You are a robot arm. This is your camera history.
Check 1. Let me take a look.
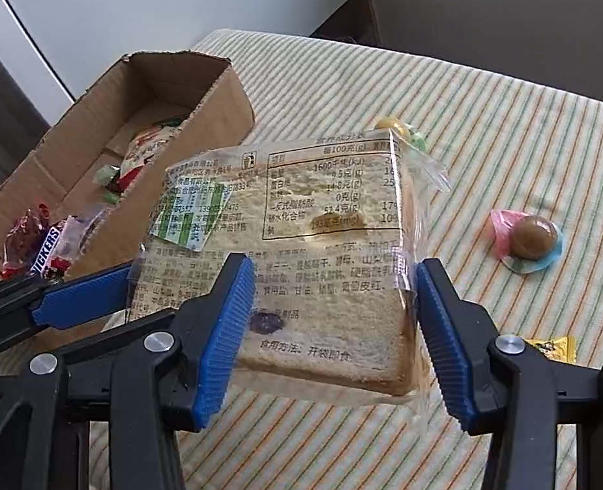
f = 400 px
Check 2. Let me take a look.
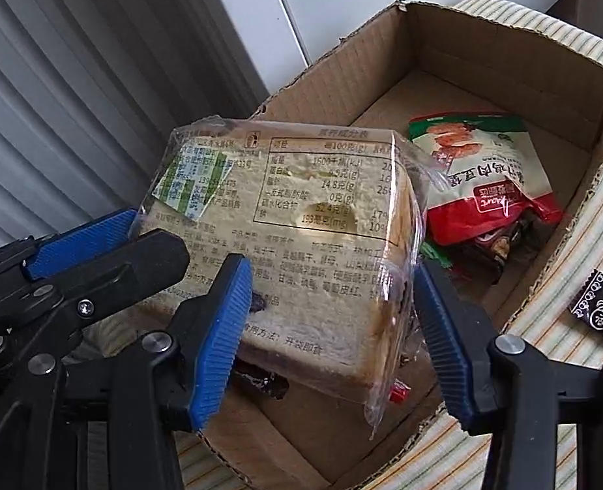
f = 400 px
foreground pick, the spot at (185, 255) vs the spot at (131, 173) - The spot at (185, 255).
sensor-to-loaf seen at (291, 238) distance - 12.3 centimetres.
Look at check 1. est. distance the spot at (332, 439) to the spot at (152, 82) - 36.3 centimetres.
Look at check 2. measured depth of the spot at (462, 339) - 8.2 centimetres.
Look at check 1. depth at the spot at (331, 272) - 11.4 centimetres.
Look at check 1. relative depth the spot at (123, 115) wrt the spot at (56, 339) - 14.4 centimetres.
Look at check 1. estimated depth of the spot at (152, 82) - 37.3 centimetres.
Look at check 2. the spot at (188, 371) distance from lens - 7.8 centimetres.
